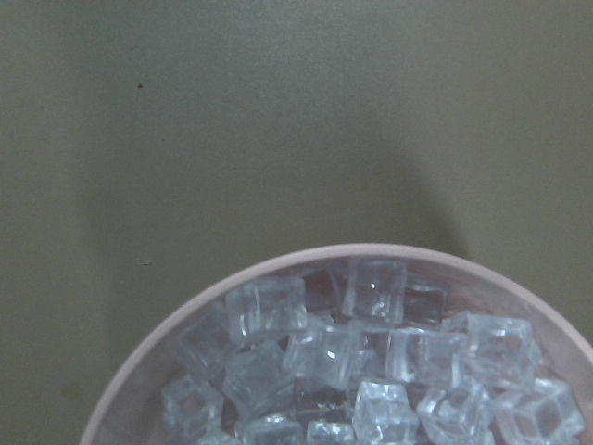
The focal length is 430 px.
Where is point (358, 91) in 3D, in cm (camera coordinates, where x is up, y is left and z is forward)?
(7.1, -3.3, 23.6)

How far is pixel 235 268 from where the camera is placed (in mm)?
239

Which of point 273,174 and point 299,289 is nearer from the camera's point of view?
point 299,289

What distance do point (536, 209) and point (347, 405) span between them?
0.502 ft

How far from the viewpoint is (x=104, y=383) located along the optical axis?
240 millimetres

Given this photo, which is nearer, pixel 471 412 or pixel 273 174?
pixel 471 412

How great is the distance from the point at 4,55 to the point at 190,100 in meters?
0.103

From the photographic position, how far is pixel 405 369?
7.04 inches

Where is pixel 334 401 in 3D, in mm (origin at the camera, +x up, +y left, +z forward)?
(-77, -15, 182)

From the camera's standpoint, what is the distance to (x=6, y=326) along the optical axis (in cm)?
23.7

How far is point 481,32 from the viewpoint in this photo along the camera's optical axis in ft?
0.773

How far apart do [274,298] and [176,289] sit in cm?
9.7

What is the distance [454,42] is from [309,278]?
0.521 feet

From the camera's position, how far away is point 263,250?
239mm

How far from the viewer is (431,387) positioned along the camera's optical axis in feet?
0.583

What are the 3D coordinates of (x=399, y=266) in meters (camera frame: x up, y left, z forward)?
(-0.019, -0.042, 0.175)

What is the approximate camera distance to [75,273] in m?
0.237

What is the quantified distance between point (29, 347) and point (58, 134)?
0.390ft

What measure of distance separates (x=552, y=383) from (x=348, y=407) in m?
0.080

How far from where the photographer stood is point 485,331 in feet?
0.559

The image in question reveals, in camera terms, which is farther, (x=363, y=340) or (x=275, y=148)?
(x=275, y=148)
